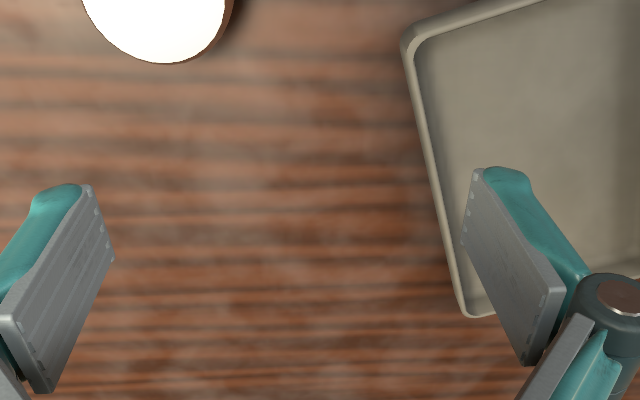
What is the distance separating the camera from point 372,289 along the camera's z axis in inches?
14.97

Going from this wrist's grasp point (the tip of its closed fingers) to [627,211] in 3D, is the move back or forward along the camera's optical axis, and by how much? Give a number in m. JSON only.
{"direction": "forward", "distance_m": 0.210}

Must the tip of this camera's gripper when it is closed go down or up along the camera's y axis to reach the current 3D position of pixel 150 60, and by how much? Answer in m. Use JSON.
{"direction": "up", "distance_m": 0.071}

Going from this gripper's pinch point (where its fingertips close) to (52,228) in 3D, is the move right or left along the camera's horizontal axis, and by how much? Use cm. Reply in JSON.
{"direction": "left", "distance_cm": 5.0}

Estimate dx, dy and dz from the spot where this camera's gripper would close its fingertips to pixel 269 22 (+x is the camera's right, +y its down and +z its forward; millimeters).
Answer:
(-18, -95, 126)

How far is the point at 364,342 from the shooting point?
16.36 inches

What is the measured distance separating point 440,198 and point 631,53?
5.15 inches

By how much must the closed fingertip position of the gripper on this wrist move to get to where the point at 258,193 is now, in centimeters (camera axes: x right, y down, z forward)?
(-3.1, -0.7, 18.8)

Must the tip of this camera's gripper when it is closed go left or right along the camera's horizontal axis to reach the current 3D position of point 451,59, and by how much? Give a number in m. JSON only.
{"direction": "right", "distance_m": 0.081}

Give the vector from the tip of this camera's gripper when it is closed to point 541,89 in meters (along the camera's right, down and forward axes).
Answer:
(0.136, -0.067, 0.153)

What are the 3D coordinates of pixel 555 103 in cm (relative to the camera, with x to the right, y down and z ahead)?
(13.8, -5.6, 29.5)

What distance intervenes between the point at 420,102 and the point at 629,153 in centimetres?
15.3

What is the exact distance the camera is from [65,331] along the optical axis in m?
0.111

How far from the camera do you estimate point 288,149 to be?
30.6cm

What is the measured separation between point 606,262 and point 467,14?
0.750ft

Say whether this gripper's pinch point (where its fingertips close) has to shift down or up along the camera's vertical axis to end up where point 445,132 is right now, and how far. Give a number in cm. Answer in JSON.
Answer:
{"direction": "up", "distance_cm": 4.4}

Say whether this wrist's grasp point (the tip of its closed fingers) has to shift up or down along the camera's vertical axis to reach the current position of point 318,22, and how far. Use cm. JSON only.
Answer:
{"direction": "up", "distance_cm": 9.6}

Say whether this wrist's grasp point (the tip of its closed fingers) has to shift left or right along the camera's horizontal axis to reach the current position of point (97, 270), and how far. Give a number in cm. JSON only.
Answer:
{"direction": "left", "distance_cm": 4.8}

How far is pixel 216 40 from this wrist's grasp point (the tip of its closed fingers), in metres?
0.142

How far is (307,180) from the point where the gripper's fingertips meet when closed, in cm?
18.5
